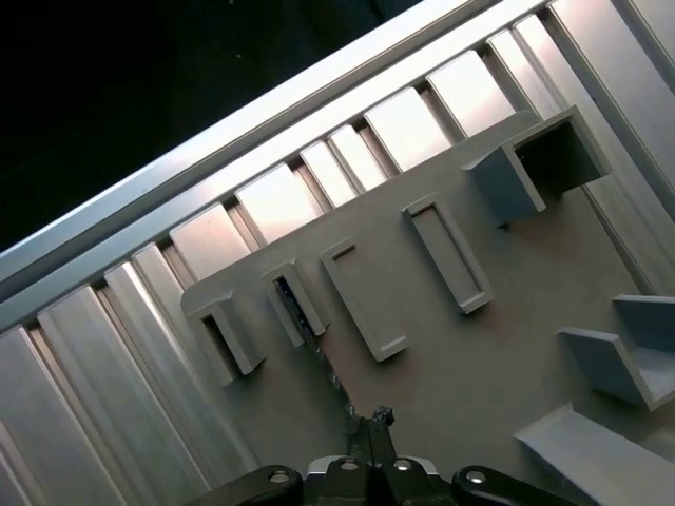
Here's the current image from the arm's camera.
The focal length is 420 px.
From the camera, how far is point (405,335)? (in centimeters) Looks like 20.7 cm.
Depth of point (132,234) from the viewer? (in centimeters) That's 21.3 cm.
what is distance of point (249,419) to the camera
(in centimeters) Close to 20.4 cm.
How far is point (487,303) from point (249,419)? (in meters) Somewhere around 0.131 m.
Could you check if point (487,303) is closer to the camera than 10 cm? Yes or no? No.
